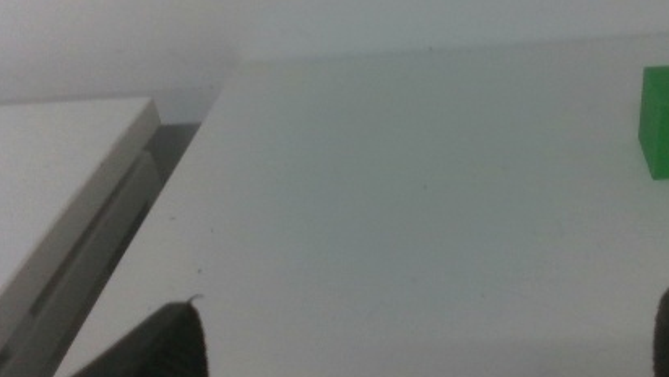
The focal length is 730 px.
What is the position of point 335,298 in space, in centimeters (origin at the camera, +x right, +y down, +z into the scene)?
(0.1, 5.5, 37.5)

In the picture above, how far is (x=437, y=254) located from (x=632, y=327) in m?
0.107

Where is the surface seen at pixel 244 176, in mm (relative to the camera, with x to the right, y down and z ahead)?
(-58, -8, 489)

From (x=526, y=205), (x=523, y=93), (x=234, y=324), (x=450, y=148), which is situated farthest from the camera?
(x=523, y=93)

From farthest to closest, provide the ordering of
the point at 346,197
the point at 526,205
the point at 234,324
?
the point at 346,197 > the point at 526,205 > the point at 234,324

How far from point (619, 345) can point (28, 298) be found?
32.1cm

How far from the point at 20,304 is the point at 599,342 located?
12.25 inches

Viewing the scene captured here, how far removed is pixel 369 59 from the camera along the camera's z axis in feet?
2.030

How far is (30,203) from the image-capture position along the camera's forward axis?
0.501 metres

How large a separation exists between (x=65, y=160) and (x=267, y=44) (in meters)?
0.190

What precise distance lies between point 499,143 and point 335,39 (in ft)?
0.679

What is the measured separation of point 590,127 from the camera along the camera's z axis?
47.5 cm

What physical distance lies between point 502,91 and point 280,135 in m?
0.166

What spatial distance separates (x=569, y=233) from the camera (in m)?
0.388

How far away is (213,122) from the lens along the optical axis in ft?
1.848

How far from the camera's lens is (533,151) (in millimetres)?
460

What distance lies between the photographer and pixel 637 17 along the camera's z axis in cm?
58.2

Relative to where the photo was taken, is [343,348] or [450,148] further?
[450,148]

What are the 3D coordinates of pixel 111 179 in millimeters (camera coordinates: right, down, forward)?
(-156, -7, 540)

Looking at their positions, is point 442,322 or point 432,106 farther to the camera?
point 432,106

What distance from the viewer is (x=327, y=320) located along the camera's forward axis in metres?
0.362

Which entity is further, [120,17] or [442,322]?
[120,17]

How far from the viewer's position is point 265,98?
584 mm
